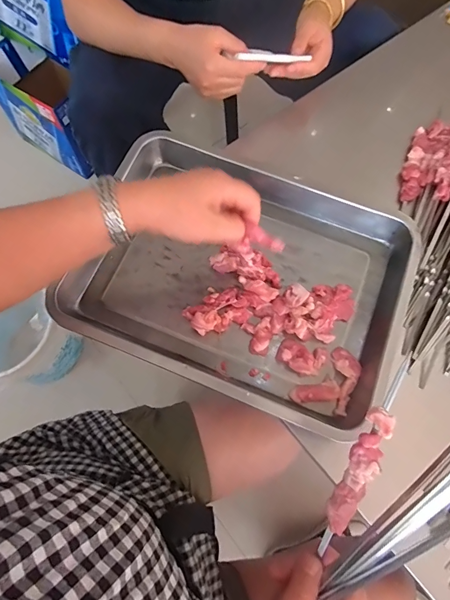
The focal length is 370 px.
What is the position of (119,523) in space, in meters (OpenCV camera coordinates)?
(-0.070, 0.149, 0.244)

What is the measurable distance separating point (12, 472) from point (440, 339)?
0.445 meters

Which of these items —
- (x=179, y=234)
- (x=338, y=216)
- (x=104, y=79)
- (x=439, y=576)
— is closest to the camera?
(x=179, y=234)

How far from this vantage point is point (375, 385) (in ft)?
1.296

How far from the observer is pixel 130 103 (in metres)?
0.651

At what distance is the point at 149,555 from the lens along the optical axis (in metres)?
0.246

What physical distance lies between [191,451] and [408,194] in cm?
45.9

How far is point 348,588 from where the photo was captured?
0.904 feet

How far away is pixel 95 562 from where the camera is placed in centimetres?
21.5

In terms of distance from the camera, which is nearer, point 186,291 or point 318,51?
point 186,291

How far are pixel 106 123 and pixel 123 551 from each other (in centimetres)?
65.5

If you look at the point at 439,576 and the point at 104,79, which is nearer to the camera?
the point at 439,576

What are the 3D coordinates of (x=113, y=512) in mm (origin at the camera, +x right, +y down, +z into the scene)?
(-75, 144, 248)

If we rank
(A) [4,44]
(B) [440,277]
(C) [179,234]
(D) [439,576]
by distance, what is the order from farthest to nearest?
1. (A) [4,44]
2. (B) [440,277]
3. (D) [439,576]
4. (C) [179,234]

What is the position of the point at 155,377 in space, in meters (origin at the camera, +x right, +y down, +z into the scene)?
(-0.178, 0.200, 0.941)

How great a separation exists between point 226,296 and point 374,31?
768mm

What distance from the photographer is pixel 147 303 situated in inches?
18.42

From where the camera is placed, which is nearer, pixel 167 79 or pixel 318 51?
pixel 318 51

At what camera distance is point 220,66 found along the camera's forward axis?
48.3 cm

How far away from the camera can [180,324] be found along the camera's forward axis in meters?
0.461

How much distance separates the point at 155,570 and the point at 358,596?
0.153 metres

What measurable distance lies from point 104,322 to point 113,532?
0.263m

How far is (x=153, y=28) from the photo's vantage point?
1.730ft
